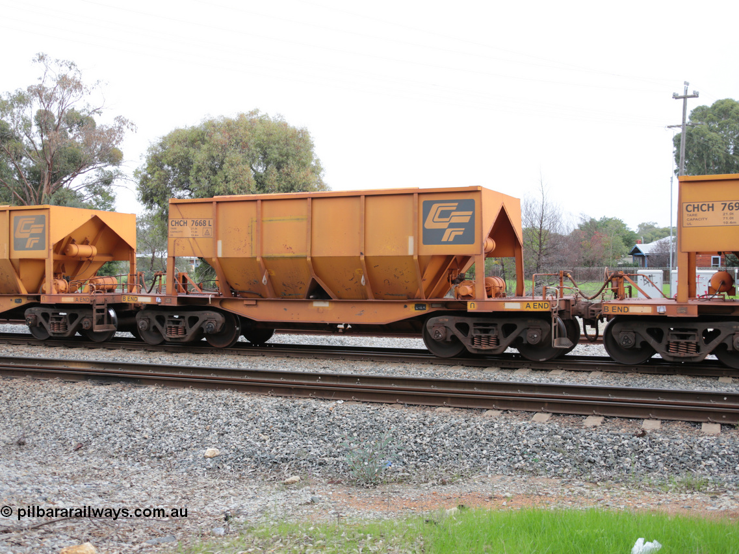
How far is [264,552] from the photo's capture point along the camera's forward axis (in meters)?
3.63

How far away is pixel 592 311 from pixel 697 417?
12.1ft

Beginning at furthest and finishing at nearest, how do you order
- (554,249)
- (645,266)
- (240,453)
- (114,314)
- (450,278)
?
1. (645,266)
2. (554,249)
3. (114,314)
4. (450,278)
5. (240,453)

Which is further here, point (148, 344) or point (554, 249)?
point (554, 249)

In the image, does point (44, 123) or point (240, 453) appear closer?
point (240, 453)

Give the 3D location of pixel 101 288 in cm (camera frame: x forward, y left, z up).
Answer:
(1504, 724, -30)

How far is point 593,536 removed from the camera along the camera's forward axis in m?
3.38

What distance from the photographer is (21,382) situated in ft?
29.9

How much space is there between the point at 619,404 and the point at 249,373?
18.3ft

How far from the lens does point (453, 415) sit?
6.82 metres

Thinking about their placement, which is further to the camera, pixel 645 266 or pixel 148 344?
pixel 645 266

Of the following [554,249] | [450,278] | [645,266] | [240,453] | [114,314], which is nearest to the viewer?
[240,453]

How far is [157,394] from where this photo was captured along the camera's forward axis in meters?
8.11

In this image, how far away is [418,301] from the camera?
1050cm

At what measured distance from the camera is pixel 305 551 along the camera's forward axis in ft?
11.9

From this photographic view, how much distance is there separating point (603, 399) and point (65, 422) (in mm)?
6819

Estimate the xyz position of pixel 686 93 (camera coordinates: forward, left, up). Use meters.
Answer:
(32.60, -19.06, 11.01)

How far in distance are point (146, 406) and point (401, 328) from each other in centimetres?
542

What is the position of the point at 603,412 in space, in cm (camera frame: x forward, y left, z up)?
(662, -284, -164)

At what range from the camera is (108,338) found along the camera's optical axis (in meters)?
13.4

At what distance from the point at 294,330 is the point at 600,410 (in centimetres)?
767

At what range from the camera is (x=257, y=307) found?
11.8 m

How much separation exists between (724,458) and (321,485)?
12.7 ft
